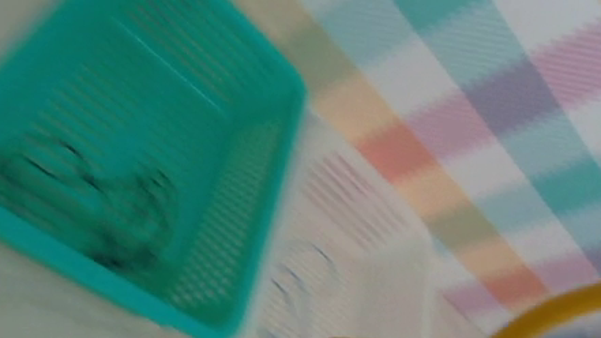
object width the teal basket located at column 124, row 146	26.0 cm
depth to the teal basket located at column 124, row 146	53.9 cm
